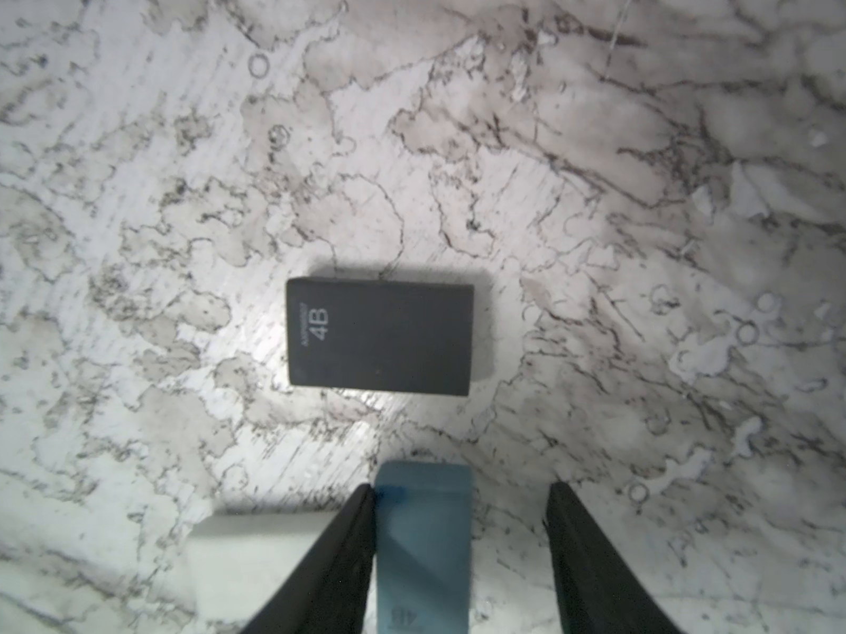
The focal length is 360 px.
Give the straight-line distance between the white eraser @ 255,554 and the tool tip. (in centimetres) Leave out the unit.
6.0
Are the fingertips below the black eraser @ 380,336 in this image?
yes
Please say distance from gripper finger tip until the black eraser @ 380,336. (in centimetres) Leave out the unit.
4.9
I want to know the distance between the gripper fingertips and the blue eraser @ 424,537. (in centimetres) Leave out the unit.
1.3
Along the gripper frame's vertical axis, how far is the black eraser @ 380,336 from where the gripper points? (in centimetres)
4.2 up
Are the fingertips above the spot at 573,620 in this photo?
yes
